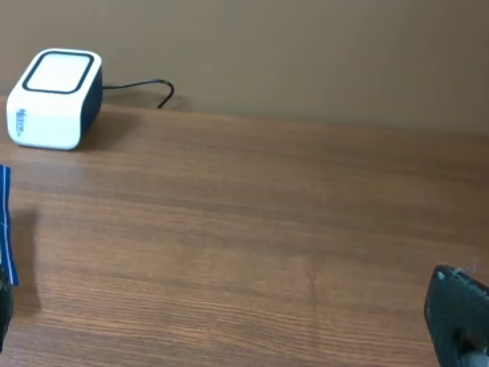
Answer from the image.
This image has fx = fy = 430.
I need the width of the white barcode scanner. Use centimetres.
10.6
